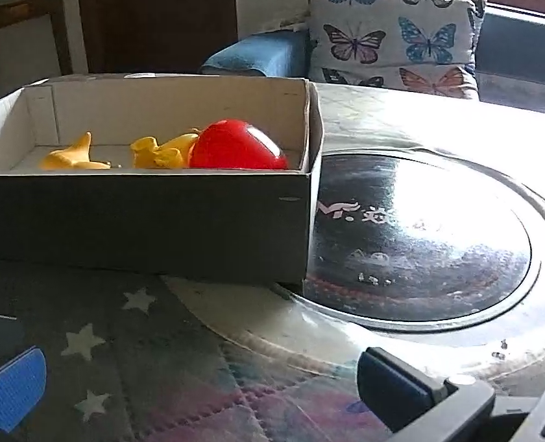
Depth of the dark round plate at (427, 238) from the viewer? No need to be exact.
327 mm
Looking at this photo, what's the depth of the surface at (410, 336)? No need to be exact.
245 mm
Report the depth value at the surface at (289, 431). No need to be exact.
191 mm
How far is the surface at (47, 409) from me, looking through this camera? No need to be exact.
191 mm
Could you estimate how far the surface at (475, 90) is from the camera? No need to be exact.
1494 mm
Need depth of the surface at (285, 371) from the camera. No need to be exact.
220 mm
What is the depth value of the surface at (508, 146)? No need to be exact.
474 mm
